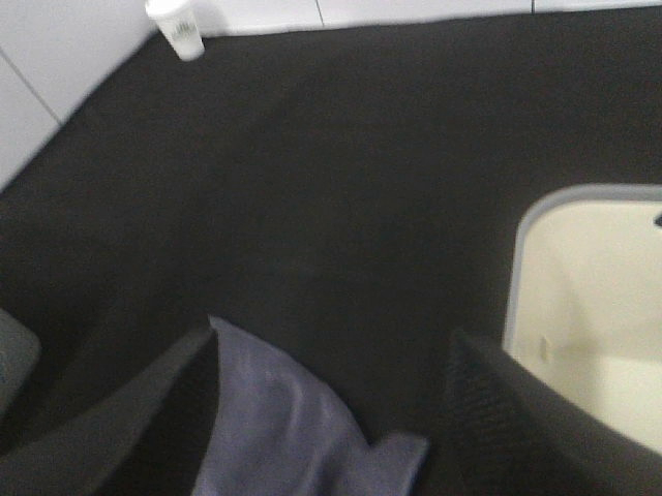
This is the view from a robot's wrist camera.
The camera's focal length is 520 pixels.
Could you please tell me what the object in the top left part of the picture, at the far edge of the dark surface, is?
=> A white cup
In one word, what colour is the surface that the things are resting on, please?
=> Black
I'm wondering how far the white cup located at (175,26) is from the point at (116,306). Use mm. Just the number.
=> 510
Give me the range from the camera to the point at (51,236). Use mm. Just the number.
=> 702
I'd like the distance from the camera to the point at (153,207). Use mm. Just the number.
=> 690
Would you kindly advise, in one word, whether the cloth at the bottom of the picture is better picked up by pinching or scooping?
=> Pinching
